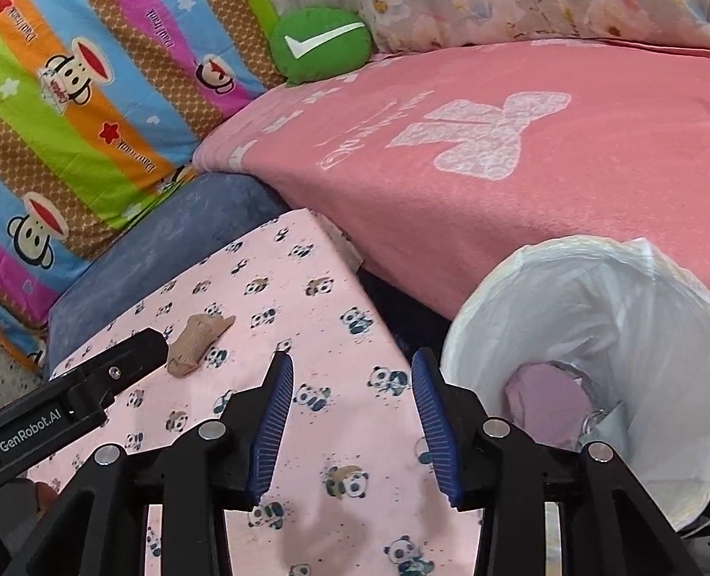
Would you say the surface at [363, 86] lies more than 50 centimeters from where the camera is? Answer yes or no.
yes
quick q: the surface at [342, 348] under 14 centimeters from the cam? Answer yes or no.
no
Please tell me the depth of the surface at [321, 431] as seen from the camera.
28.5 centimeters or so.
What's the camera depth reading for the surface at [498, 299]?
It's roughly 27.3 centimeters from the lens.
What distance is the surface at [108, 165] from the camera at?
82.0 centimeters or so.
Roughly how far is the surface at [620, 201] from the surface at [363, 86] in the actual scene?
About 73.2 centimeters, straight-line.
